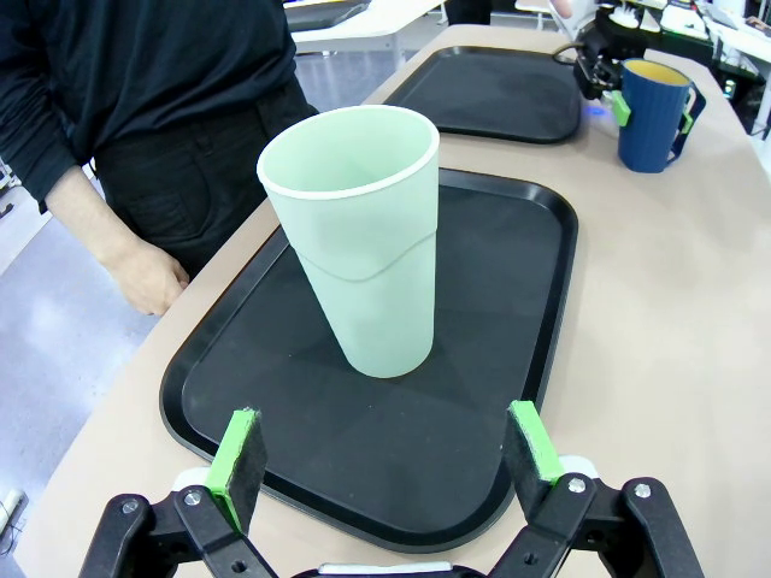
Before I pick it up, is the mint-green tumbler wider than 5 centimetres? yes
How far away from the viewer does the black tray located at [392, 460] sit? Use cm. 25.7 centimetres
